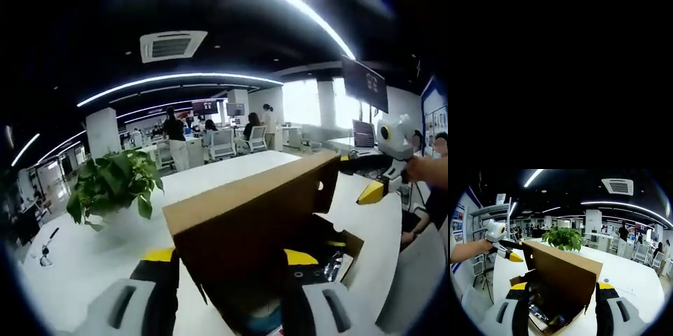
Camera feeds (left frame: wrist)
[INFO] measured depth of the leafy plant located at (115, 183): 0.28 metres
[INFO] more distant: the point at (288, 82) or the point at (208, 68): The point at (288, 82)
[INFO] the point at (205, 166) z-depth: 1.05 metres
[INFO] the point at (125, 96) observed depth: 3.32 metres
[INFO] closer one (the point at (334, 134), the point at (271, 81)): The point at (334, 134)
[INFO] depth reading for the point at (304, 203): 0.26 metres
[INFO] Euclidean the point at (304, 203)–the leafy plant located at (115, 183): 0.42 metres
